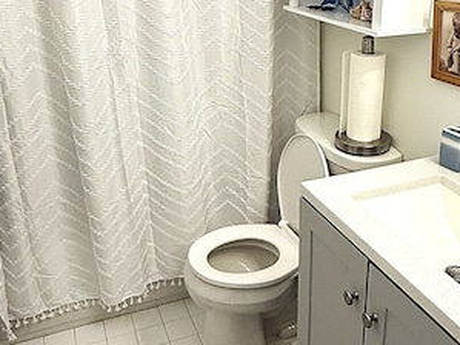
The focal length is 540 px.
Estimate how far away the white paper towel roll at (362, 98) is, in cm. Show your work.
Endpoints: (364, 52), (359, 144)
Actual span: about 29.4 cm
Span in pixels = sqrt((364 - 359)^2 + (144 - 52)^2) = 92 px
Distance = focal length * actual span / span in pixels = 540 * 29.4 / 92 = 172.6 cm
